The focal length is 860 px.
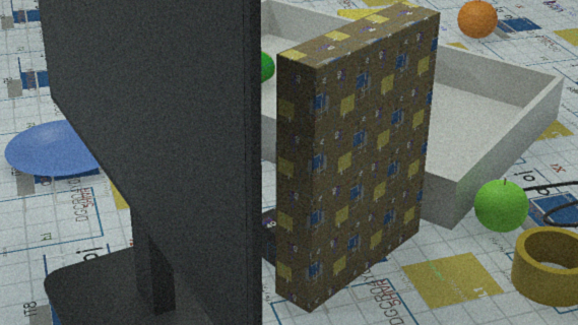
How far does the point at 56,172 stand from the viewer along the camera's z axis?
1231mm

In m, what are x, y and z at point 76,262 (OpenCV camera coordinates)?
(-0.257, 0.121, 1.069)

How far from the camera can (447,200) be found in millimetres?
1114

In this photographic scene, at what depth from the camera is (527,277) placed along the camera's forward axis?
3.289 ft

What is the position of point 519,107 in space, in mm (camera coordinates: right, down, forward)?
(388, -93, 1435)

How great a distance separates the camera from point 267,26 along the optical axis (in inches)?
66.34

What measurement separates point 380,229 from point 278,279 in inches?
5.50

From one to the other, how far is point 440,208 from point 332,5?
82.9 centimetres

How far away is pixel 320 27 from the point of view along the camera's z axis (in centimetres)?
161.3

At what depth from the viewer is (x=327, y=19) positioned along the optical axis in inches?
62.81

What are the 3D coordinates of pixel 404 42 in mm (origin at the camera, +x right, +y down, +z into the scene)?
(127, -132, 935)

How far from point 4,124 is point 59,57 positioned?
0.382 metres

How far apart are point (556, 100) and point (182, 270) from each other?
804 mm

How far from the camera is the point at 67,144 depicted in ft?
4.290

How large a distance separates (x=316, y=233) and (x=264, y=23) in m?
0.816

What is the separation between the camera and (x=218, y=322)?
74.5 cm

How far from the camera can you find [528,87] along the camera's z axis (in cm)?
141.0
